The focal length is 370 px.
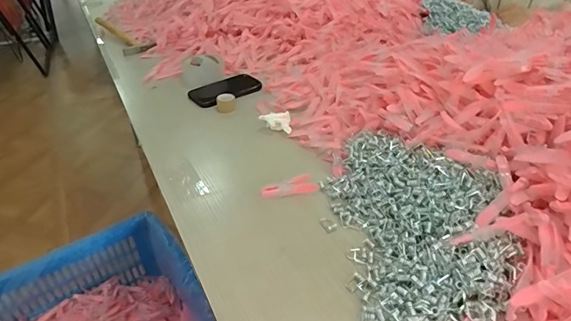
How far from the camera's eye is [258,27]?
3.202 ft

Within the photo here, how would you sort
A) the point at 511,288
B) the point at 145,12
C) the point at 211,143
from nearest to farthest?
the point at 511,288 → the point at 211,143 → the point at 145,12

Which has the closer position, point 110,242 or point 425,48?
point 425,48

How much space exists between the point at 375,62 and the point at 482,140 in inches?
10.50

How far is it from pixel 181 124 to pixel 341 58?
36.0 centimetres

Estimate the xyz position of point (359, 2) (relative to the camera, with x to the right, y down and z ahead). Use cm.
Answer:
(20.1, -43.1, 101.3)

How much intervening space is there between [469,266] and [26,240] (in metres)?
1.62

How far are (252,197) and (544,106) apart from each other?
393 mm

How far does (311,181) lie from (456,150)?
7.92 inches

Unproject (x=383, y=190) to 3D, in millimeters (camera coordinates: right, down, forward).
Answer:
(130, 40, 498)

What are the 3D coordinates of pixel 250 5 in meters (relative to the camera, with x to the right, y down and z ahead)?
(-0.095, -0.421, 1.008)

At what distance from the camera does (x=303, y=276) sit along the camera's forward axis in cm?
42.3

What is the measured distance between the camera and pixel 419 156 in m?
0.52

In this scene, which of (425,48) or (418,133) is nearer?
(418,133)

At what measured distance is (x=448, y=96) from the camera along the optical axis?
22.09 inches

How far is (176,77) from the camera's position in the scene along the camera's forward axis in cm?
83.1

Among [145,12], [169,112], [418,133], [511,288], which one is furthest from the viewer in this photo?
[145,12]

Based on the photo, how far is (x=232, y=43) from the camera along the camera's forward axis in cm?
95.8

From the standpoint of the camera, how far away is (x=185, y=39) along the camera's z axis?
3.219ft

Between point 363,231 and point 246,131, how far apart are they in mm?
291

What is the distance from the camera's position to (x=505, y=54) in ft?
1.82

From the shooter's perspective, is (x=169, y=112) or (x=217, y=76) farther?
(x=217, y=76)

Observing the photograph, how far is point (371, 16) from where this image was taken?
0.98m
